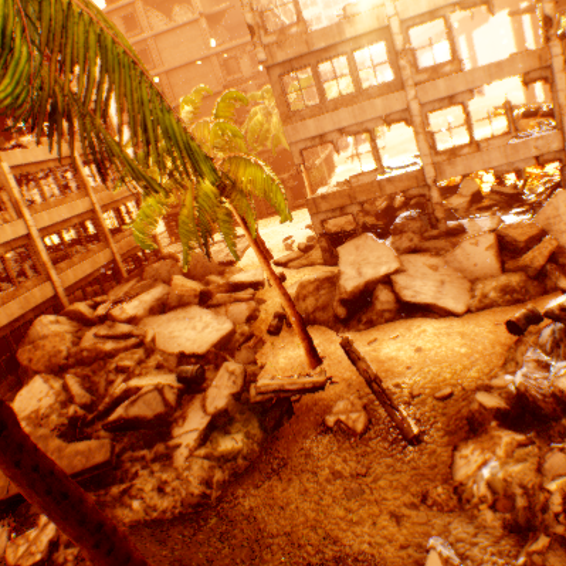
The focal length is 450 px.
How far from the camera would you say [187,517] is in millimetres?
11429

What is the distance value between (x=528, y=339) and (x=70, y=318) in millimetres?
17773

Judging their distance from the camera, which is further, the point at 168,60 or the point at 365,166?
the point at 365,166

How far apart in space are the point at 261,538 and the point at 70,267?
683 inches

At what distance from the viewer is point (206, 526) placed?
10.9 metres

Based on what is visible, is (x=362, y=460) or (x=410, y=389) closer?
(x=362, y=460)

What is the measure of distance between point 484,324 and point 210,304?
447 inches

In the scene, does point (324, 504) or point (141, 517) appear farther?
point (141, 517)

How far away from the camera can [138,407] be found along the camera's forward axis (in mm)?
13439

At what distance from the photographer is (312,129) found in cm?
1709

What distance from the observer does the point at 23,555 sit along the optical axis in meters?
10.4

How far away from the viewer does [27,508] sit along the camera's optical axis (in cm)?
1233

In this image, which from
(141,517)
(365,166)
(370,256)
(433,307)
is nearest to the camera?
(141,517)

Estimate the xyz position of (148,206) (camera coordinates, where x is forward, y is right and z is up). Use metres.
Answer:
(13.07, -3.87, 2.28)

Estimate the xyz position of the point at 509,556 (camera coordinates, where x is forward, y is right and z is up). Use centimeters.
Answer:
(750, 355, -420)

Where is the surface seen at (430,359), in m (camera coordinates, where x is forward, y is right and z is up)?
(12.50, 4.02, -2.00)

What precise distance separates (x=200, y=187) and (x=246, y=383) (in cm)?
613

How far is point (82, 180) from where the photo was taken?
80.8 feet

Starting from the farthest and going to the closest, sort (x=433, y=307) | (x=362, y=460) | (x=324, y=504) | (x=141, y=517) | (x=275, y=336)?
(x=275, y=336), (x=433, y=307), (x=141, y=517), (x=362, y=460), (x=324, y=504)

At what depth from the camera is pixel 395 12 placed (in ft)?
49.1

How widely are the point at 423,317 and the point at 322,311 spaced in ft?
13.9

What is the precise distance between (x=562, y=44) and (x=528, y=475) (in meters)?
14.2

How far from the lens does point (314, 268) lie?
73.9 ft
